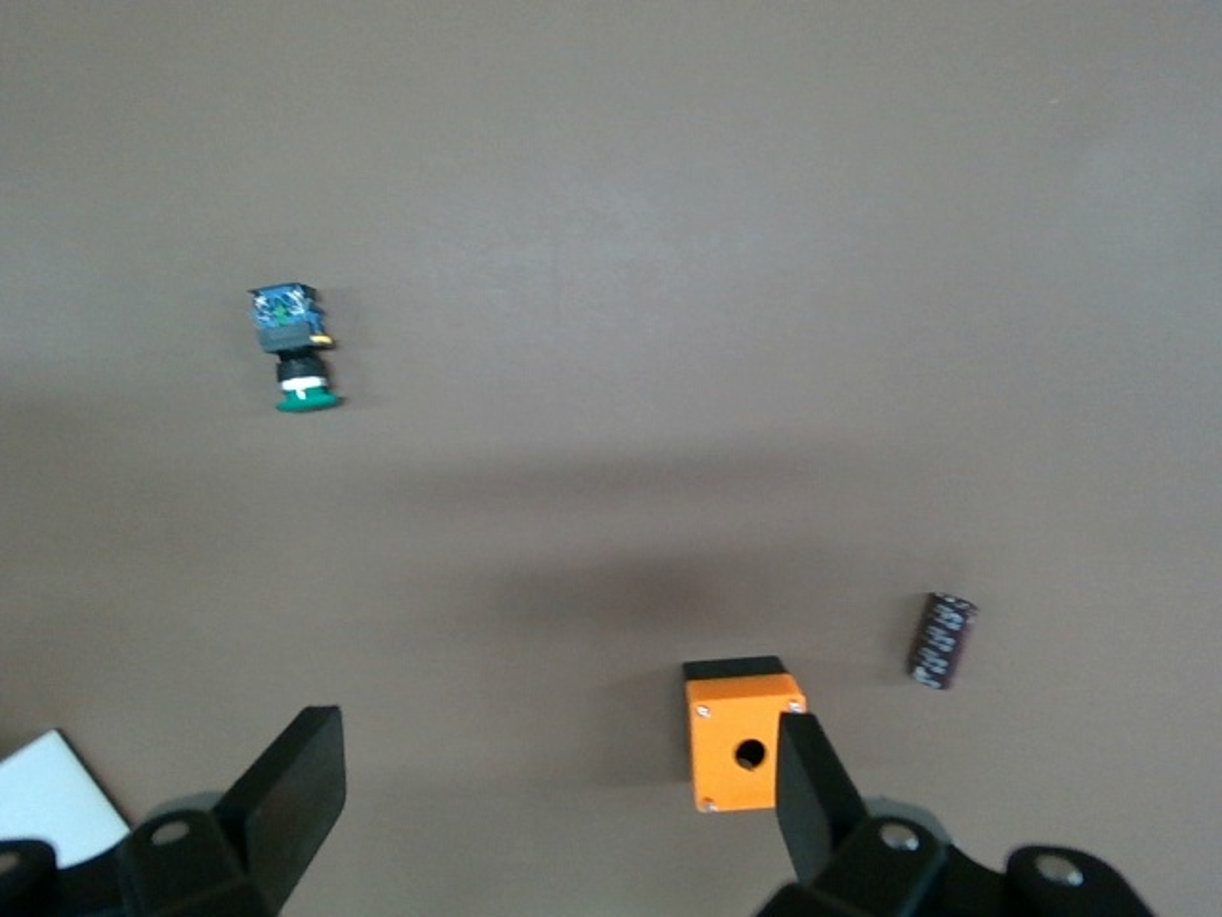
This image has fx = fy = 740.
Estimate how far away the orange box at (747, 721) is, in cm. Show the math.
Real size ~ 9.6 cm
Edges: (743, 660), (754, 808)
Apparent size = sqrt((754 - 743)**2 + (808 - 660)**2) = 148 px
Distance from the camera = focal length * real size / apparent size = 740 * 9.6 / 148 = 48.0 cm
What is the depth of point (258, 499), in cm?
50.7
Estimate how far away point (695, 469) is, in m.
0.511
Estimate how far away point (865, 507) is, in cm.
51.8
